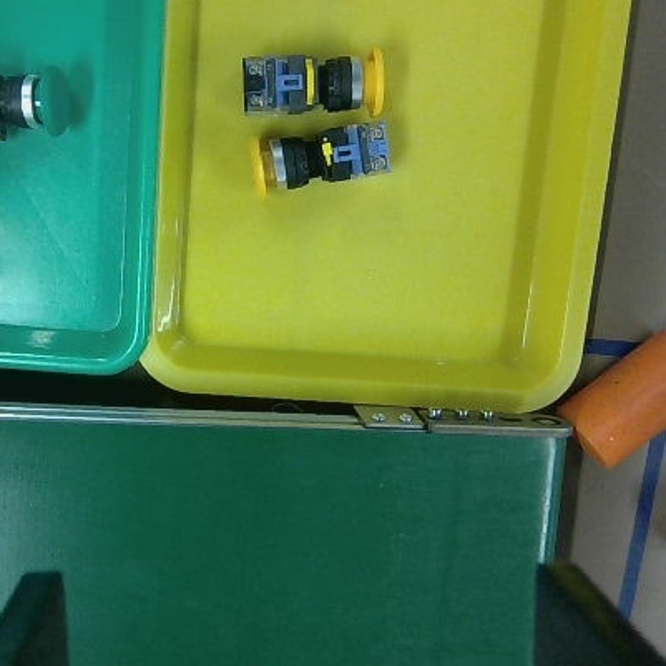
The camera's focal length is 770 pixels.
The lateral correction needed for the plain orange cylinder at x=663, y=377 is to the right.
For the fingertips to be even with the plain orange cylinder at x=663, y=377, the arm must advance 29.0 cm.
